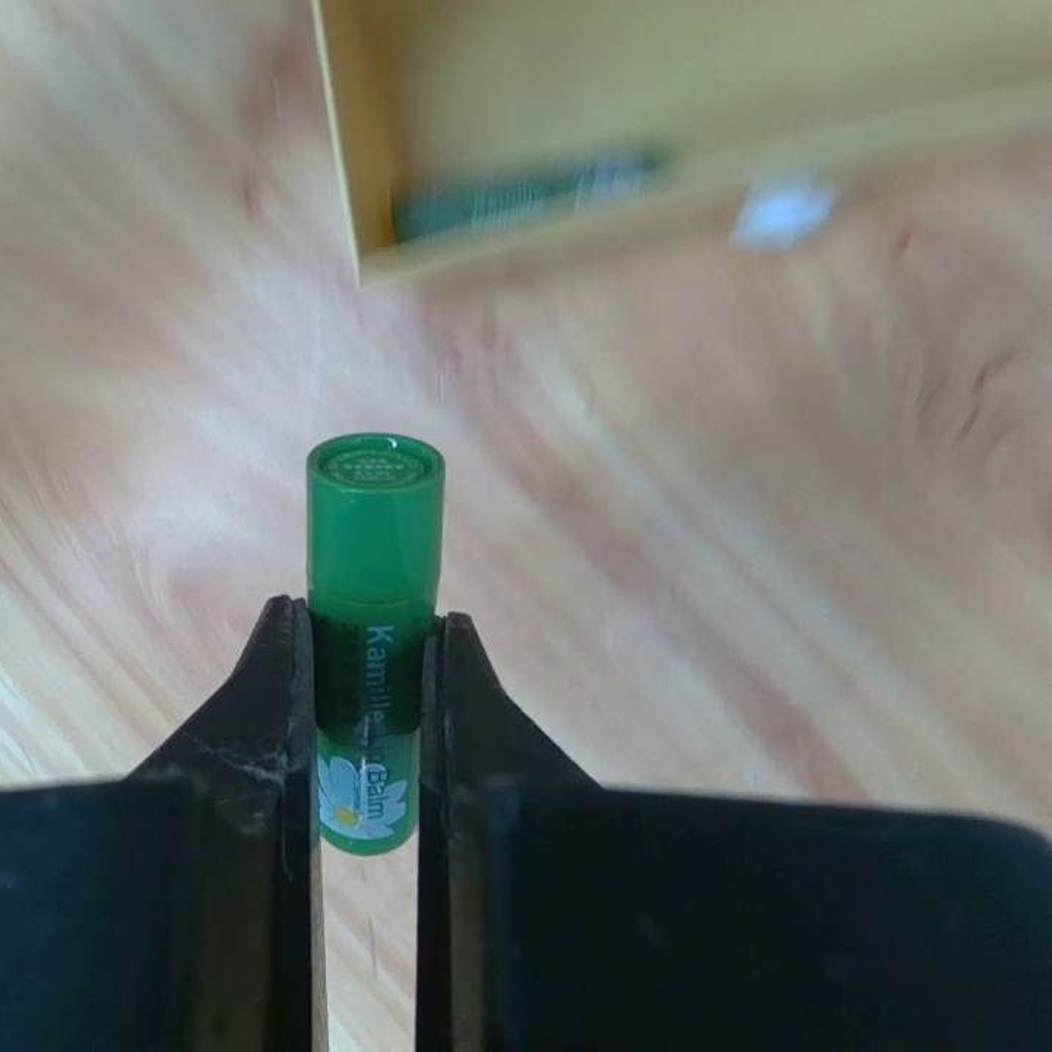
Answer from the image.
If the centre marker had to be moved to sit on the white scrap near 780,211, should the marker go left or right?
Right.
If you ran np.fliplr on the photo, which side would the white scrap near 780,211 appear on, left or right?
Left.
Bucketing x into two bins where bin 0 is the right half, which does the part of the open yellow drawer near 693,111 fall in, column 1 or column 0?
Column 0.
